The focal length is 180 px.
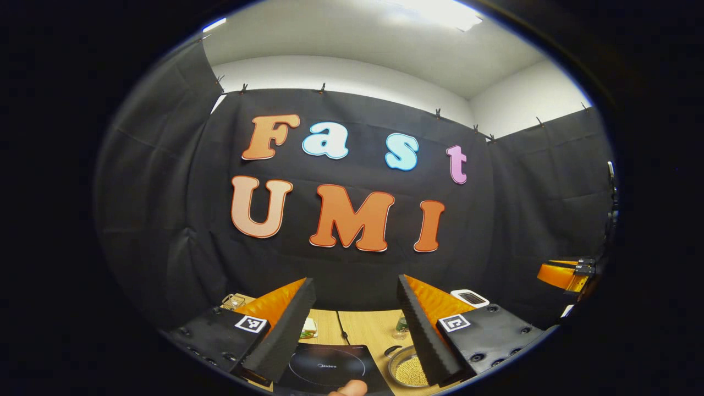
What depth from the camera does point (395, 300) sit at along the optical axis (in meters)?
0.73

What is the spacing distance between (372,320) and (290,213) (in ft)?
2.15

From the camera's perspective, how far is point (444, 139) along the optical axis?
3.200ft

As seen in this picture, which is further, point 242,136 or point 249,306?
point 242,136

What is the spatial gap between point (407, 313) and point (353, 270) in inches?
26.98

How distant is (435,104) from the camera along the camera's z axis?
190.3cm

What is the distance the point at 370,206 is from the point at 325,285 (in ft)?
1.50

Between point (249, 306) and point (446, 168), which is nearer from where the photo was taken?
point (249, 306)

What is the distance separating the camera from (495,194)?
939mm

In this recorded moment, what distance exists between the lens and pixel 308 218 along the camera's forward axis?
0.74 metres

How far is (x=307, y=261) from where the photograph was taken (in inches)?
28.02

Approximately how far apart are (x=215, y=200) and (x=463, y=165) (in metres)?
1.45

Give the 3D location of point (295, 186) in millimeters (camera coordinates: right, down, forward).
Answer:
(-250, -71, 763)

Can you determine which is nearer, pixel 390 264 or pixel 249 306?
pixel 249 306

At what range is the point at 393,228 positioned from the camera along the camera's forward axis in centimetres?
78.5

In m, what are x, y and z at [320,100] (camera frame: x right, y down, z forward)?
(-0.193, -0.724, 0.948)

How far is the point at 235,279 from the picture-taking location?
0.67 metres

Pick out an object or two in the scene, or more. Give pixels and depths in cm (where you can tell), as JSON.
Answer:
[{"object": "wooden table", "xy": [363, 328], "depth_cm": 53.5}, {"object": "black induction cooktop", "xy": [330, 368]}, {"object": "metal pot", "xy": [410, 372]}]
